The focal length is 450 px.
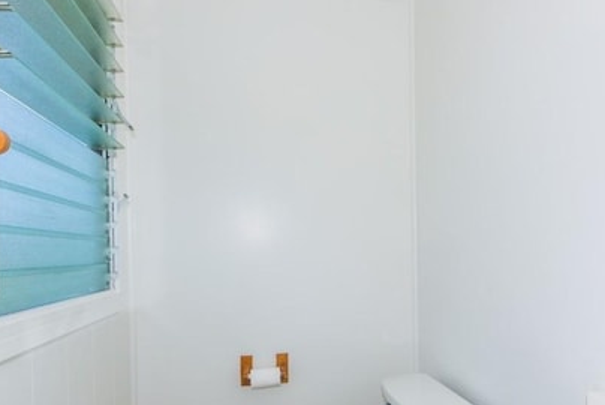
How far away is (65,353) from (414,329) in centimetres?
137

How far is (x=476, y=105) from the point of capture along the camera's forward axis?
149 centimetres

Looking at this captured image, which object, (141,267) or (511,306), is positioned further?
(141,267)

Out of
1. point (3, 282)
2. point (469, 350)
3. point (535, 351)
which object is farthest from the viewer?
point (469, 350)

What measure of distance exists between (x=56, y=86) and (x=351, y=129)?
1140mm

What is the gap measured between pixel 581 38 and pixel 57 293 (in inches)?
55.0

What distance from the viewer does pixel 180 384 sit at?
1.79 meters

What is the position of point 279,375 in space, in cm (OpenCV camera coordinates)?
(-9, 70, 178)

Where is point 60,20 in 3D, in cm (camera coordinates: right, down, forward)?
(-59, -44, 121)

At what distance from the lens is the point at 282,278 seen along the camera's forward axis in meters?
1.89

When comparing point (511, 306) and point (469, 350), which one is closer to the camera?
point (511, 306)

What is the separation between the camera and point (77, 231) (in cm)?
135

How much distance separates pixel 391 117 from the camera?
2.03 meters

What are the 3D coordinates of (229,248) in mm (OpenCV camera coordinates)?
(-294, 194, 1873)

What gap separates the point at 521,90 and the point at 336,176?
0.88 m

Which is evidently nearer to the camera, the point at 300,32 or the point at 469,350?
the point at 469,350

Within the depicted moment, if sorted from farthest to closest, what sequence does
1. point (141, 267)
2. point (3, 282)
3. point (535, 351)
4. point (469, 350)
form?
point (141, 267), point (469, 350), point (535, 351), point (3, 282)

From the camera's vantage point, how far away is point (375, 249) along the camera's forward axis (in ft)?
6.42

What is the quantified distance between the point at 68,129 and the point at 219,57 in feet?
2.65

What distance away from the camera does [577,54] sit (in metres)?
1.03

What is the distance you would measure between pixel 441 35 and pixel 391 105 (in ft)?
1.17

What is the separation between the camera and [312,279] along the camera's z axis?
6.26ft

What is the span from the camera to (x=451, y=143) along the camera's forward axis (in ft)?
5.47
